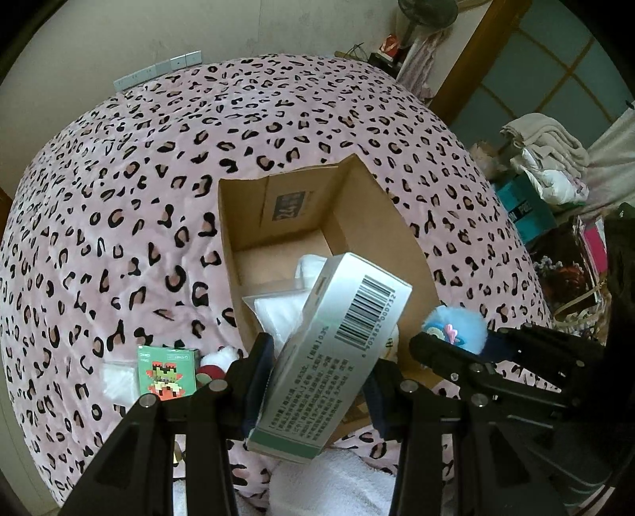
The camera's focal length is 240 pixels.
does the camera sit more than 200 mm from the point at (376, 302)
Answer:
No.
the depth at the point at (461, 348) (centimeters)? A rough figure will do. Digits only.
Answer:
11
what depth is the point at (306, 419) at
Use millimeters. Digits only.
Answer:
82
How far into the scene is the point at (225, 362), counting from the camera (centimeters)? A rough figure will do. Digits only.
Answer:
26
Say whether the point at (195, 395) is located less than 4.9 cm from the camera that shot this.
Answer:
No.
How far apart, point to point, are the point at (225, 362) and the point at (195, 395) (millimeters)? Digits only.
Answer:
214
